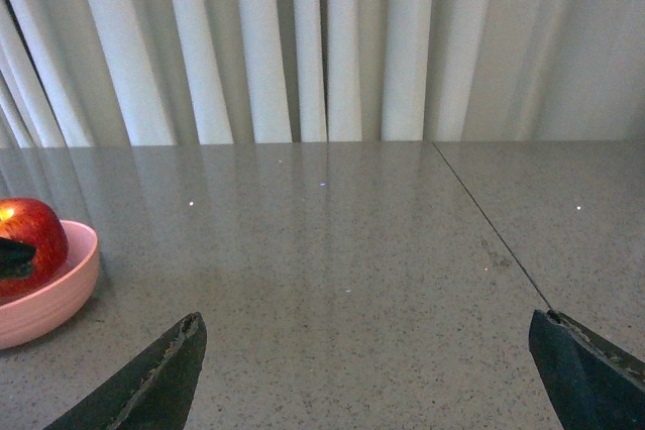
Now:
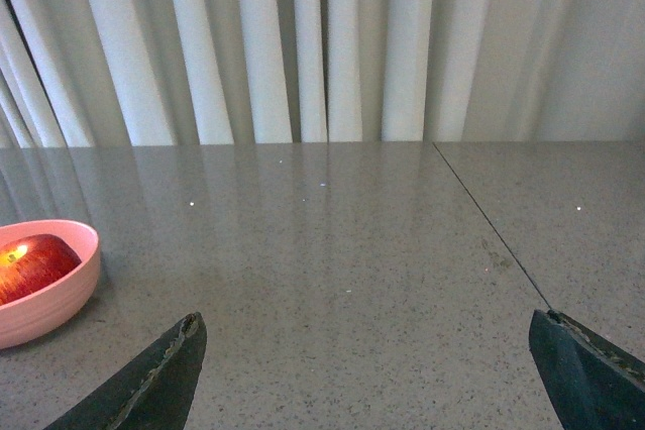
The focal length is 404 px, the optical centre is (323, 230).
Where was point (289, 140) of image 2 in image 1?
[289, 140]
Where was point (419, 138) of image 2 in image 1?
[419, 138]
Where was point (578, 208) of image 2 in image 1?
[578, 207]
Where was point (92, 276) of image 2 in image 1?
[91, 276]
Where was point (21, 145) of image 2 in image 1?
[21, 146]
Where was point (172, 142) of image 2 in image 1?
[171, 142]
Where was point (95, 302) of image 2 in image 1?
[94, 302]
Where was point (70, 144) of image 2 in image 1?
[69, 144]
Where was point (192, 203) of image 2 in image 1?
[191, 203]
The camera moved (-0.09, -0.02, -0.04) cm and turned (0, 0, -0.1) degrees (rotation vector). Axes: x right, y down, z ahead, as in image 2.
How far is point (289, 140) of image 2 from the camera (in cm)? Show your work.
Match in image 1: (289, 140)
Lens distortion: small
With the camera's turn undone = (289, 140) rotated by (0, 0, 0.1) degrees = (289, 140)
Parallax in x = 289 − 289 = 0 px, too small to triangulate
Estimated depth ≈ 73.6 cm
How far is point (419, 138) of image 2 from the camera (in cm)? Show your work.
Match in image 1: (419, 138)
Lens distortion: small
With the camera's turn undone = (419, 138) rotated by (0, 0, 0.1) degrees = (419, 138)
Parallax in x = 419 − 419 = 0 px, too small to triangulate
Estimated depth ≈ 74.2 cm
